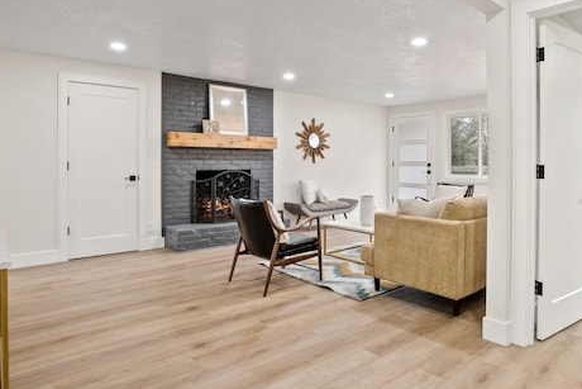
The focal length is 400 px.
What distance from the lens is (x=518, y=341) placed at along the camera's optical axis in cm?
240

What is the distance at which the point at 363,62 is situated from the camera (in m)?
4.63

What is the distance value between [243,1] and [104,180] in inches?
121

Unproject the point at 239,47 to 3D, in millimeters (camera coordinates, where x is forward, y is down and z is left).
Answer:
(4084, -1517, 523)

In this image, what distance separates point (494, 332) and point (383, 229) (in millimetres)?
1105

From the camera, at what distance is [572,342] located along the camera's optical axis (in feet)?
7.95

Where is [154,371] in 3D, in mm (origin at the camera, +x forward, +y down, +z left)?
(2251, 928, 713)

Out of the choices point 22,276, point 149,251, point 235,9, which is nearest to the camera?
point 235,9

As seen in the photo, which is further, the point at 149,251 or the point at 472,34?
the point at 149,251

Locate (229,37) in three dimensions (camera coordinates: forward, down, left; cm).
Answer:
(375, -149, 58)

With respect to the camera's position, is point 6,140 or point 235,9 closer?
point 235,9

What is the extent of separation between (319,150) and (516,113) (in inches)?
195

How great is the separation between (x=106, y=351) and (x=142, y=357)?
255mm

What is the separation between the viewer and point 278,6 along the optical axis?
298cm

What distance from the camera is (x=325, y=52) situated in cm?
422

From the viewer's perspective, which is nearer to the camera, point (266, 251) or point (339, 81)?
point (266, 251)

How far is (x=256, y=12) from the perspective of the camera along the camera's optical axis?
3.10m

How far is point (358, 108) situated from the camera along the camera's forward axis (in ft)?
25.4

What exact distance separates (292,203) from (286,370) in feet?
14.7

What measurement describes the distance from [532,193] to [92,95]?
15.3ft

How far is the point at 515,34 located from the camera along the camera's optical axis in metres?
2.28

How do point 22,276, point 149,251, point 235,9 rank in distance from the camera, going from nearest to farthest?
point 235,9 < point 22,276 < point 149,251

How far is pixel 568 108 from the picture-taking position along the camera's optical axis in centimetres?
249
